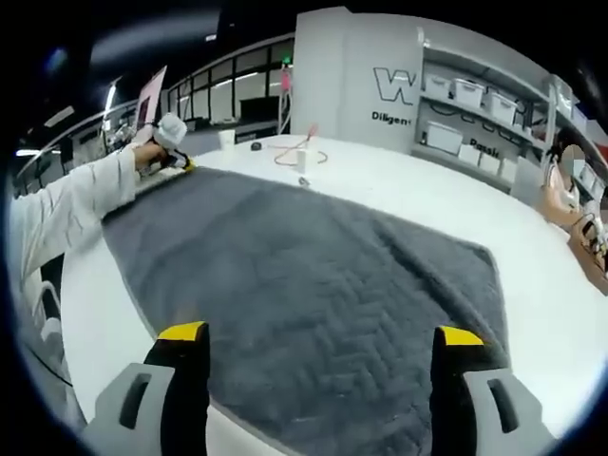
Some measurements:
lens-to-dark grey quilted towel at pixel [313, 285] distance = 8 in
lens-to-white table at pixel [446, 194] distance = 18 in
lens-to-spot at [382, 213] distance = 12 in
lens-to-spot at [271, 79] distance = 107 in
